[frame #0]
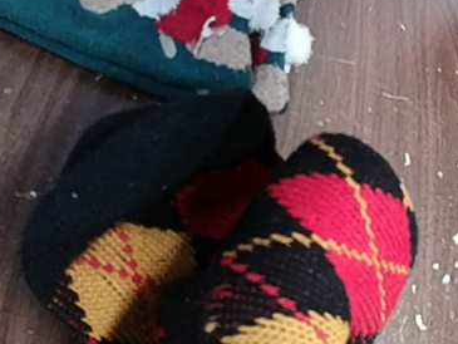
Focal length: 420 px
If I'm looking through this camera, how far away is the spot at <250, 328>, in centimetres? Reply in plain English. 7.0 cm, roughly.
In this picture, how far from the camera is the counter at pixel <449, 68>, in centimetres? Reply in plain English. 21.2 cm or so.
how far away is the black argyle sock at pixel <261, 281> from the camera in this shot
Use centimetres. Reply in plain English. 7.7 cm or so.
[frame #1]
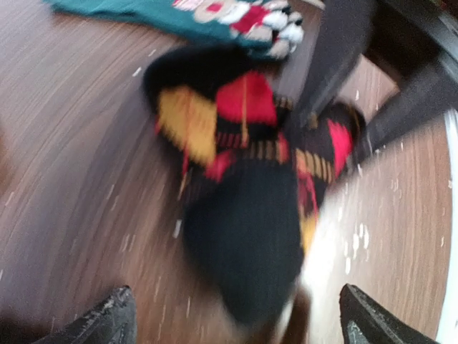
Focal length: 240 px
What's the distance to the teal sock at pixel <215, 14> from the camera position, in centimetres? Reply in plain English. It's about 16.4 cm away.
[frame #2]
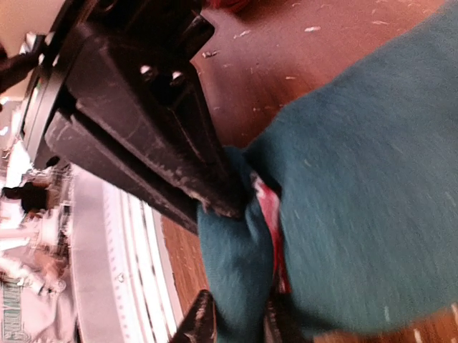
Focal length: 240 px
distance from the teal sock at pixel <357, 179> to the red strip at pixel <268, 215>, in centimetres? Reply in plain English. Around 3.4 cm.
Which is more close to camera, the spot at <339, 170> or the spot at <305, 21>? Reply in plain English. The spot at <339, 170>, it seems.
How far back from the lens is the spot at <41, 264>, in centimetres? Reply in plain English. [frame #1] The depth is 9.5 cm.
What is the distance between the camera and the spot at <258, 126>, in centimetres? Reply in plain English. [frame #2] 11.7 cm from the camera.
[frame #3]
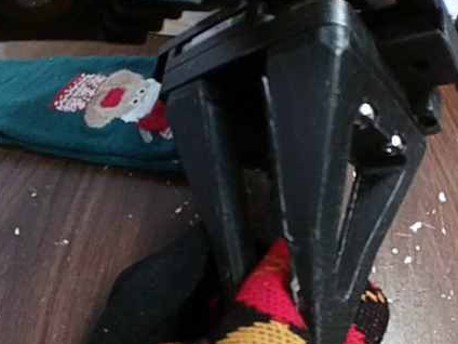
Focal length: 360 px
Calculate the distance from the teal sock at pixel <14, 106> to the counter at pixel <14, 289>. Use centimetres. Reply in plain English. ~10.6 cm
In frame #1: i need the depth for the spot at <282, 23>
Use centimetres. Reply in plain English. Estimated at 16.1 cm.
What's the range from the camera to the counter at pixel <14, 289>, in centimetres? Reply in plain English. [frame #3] 12.5 cm.
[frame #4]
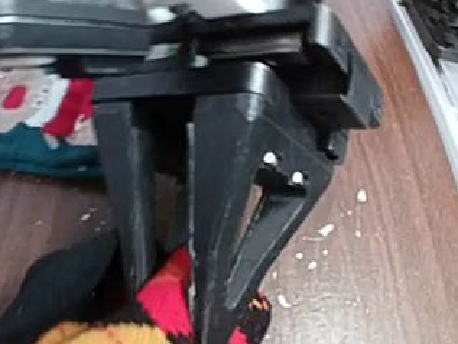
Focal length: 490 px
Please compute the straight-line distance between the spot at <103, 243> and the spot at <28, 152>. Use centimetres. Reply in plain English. Best guess: 7.2 cm.
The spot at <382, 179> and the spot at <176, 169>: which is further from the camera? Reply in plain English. The spot at <382, 179> is more distant.
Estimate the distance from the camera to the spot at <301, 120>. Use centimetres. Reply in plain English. Maybe 15.6 cm.
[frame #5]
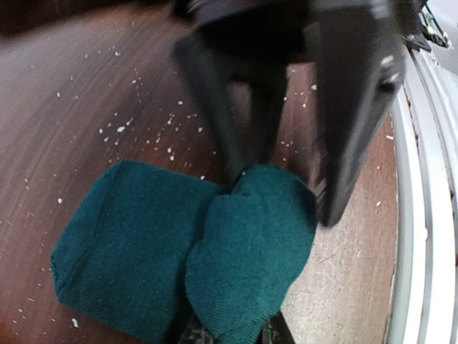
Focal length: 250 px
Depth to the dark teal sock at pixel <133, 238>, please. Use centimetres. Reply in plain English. About 11.2 cm from the camera.
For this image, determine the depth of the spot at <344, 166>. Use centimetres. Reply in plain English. The camera is 7.0 cm from the spot at <344, 166>.
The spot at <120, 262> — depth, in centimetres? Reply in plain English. Maybe 10.6 cm.
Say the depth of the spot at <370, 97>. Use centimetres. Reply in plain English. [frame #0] Somewhere near 17.5 cm.
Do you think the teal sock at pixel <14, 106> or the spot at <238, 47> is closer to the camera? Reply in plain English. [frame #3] Closer: the spot at <238, 47>
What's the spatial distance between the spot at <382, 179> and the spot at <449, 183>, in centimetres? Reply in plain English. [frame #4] roughly 4.7 cm
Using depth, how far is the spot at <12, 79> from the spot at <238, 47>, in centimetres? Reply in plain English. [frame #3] Around 18.5 cm, point to point.
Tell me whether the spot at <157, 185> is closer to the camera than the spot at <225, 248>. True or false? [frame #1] False.
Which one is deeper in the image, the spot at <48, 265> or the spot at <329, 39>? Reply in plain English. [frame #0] The spot at <329, 39> is farther.
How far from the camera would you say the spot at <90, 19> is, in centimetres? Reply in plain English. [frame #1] The spot at <90, 19> sits about 16.3 cm away.
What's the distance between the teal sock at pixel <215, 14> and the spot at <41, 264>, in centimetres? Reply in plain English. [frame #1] 21.1 cm or so.
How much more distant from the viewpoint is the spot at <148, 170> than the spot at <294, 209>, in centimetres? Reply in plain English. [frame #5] 4.0 cm farther.
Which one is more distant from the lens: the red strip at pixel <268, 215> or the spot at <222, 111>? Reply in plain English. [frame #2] My answer is the spot at <222, 111>.
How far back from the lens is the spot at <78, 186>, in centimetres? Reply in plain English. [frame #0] The depth is 7.7 cm.
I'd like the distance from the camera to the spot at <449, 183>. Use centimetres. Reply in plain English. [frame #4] The spot at <449, 183> sits about 26.9 cm away.
